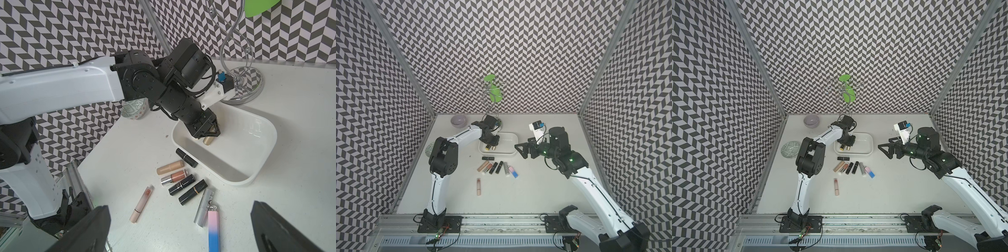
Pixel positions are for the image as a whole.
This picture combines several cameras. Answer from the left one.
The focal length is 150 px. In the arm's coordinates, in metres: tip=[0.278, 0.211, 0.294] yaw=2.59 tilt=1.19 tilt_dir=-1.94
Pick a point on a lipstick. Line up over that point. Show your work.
Lipstick: pixel (208, 141)
Where the gripper would land: (231, 241)
Error right in the picture ≈ -0.009 m
Error up in the picture ≈ 0.212 m
Picture right, in the arm's axes = (cos(yaw), sin(yaw)) = (cos(2.59), sin(2.59)) = (-0.852, 0.524)
Picture up, in the arm's axes = (-sin(yaw), cos(yaw)) = (-0.524, -0.852)
Move = error right × picture right + error up × picture up = -0.009 × (-0.852, 0.524) + 0.212 × (-0.524, -0.852) = (-0.103, -0.185) m
New position = tip + move = (0.278, 0.211) + (-0.103, -0.185) = (0.175, 0.026) m
Length of the move = √((-0.103)² + (-0.185)²) = 0.212 m
Already lined up (within 0.02 m)? 0.212 ≥ 0.02, so no
